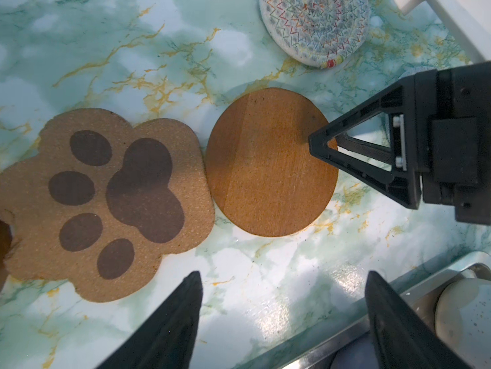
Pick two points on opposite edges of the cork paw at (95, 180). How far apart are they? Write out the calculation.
Real size ≈ 12.1 cm
Edge pixels: (77, 110), (125, 294)
Size in the image = sqrt((125 - 77)^2 + (294 - 110)^2) = 190 px
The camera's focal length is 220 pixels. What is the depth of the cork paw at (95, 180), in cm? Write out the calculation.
Distance = focal length * real size / size in the image = 220 * 12.1 / 190 = 14.0 cm
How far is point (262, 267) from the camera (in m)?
0.184
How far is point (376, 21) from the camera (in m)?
0.225
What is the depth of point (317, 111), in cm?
19.1
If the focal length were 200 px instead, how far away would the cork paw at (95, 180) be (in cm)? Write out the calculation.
Distance = focal length * real size / size in the image = 200 * 12.1 / 190 = 12.7 cm
